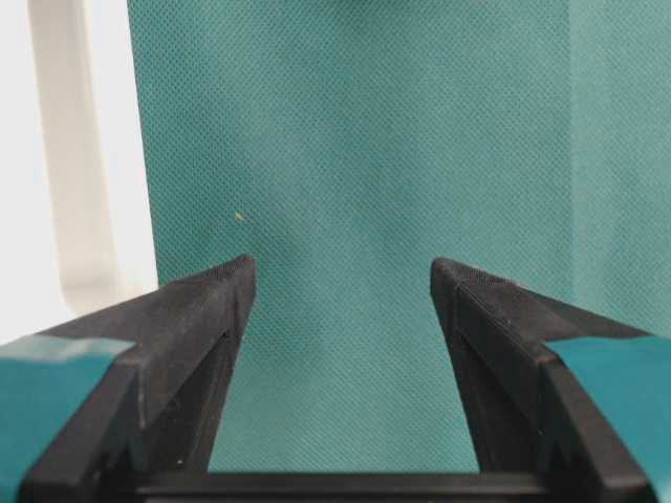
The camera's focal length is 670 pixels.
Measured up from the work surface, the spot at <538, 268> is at 0.0 in.
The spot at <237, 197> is 0.0 in above the work surface.
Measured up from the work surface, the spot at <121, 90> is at 1.6 in.
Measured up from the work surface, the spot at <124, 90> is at 1.6 in.
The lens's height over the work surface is 8.2 in.
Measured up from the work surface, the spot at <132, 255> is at 1.6 in.
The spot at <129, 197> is 1.6 in above the work surface.
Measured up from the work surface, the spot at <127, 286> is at 1.6 in.
